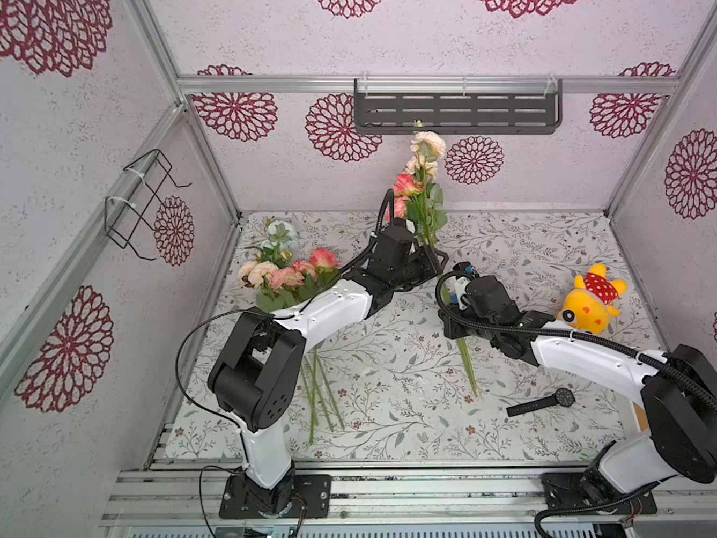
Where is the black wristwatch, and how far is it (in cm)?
(564, 397), 87.3 cm
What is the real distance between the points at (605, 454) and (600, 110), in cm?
80.5
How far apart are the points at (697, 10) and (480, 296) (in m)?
0.781
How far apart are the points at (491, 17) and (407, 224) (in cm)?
47.5
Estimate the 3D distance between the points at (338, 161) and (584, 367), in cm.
84.0
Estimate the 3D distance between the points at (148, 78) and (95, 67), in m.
0.167
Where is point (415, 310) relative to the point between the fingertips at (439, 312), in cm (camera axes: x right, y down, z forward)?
-4.9, 1.6, 13.9
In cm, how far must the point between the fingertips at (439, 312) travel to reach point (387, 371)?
18.6
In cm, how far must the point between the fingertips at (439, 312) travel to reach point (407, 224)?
20.7
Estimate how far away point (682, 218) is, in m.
0.982
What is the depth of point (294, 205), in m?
1.258
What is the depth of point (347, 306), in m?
0.609
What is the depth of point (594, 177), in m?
1.188
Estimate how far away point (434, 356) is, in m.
0.937
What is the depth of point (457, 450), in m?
0.812
